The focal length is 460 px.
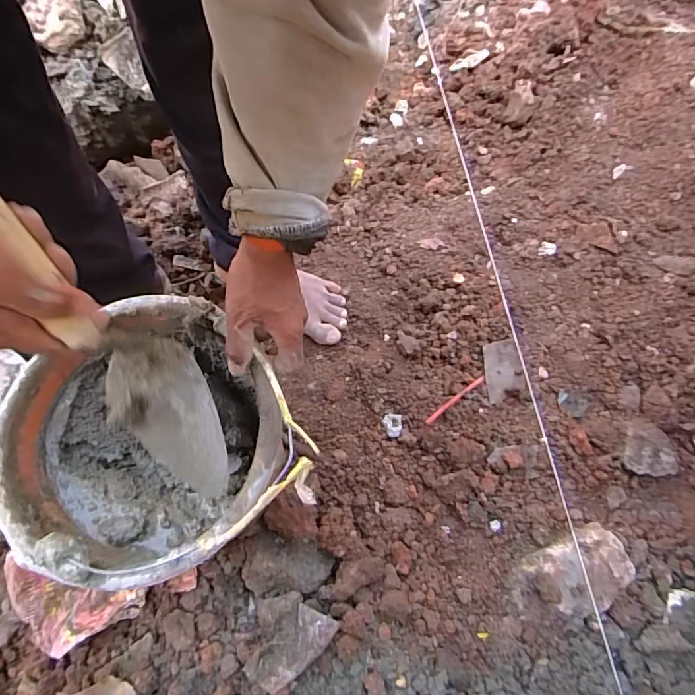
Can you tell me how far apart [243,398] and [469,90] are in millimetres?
809

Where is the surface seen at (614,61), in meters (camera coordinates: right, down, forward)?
(0.527, -0.565, 0.908)

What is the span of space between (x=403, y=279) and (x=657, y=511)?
1.573 feet

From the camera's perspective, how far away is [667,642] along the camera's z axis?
527 mm

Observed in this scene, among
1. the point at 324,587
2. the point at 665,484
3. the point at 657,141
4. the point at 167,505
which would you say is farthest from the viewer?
the point at 657,141

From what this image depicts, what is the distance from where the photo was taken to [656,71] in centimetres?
89.4

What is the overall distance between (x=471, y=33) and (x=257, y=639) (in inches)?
47.12

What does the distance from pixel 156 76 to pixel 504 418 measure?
1.936 ft

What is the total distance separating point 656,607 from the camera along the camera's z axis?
546mm

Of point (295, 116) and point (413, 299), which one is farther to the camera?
point (413, 299)

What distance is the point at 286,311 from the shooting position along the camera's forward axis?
1.335 ft

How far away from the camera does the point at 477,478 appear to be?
58.0cm

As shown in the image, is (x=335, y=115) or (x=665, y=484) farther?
(x=665, y=484)

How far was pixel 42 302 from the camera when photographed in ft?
0.978

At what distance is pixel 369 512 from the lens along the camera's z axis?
0.589 m

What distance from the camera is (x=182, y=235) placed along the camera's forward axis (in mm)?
727

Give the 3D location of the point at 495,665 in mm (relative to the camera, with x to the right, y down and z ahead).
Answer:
(161, 346, 501)

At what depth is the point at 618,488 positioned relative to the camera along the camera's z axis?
0.605 m

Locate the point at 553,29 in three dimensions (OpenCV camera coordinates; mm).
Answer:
(391, -603, 872)

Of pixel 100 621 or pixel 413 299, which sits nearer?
pixel 100 621

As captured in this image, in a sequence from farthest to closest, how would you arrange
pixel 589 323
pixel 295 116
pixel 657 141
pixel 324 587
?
pixel 657 141 > pixel 589 323 > pixel 324 587 > pixel 295 116

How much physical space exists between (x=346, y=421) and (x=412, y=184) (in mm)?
499

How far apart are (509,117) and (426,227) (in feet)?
0.993
